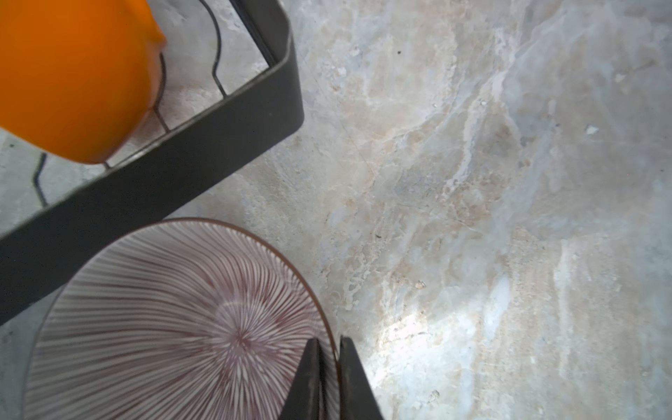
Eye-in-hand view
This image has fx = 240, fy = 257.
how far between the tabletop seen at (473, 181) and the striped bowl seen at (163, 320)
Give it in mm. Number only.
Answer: 181
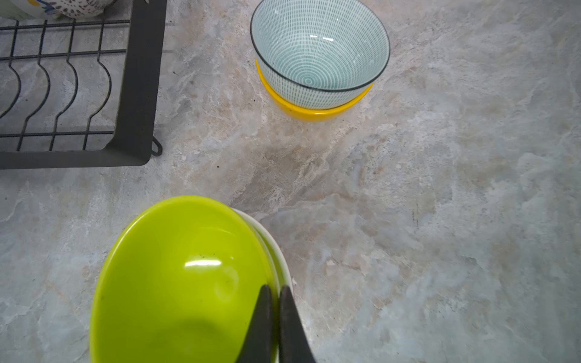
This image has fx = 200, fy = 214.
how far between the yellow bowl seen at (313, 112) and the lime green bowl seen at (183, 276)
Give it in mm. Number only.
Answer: 154
